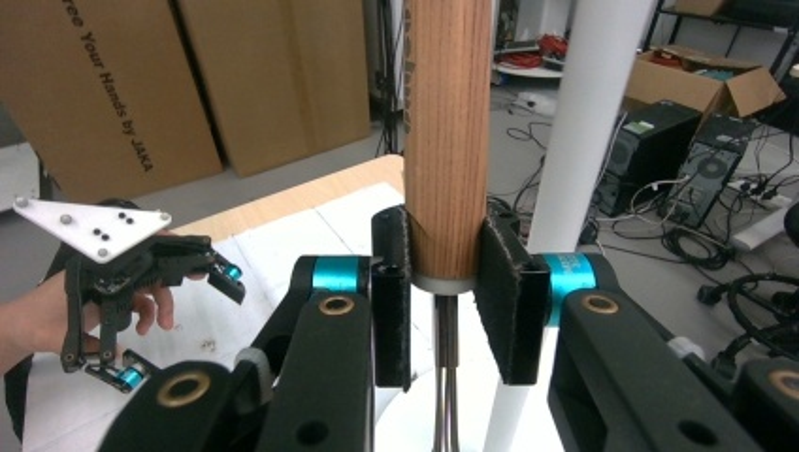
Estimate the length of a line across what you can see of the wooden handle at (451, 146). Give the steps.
Physical size: about 1.8 cm
Edge pixels: (406, 146), (487, 146)
Size in pixels = 487 - 406 = 81 px
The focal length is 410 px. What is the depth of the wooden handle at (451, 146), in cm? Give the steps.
Depth = focal length * physical size / size in pixels = 410 * 1.8 / 81 = 9.1 cm
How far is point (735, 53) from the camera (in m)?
2.758
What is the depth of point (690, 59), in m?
2.399
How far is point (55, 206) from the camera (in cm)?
29.1
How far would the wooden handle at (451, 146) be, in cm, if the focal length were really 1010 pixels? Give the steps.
Depth = focal length * physical size / size in pixels = 1010 * 1.8 / 81 = 22.4 cm
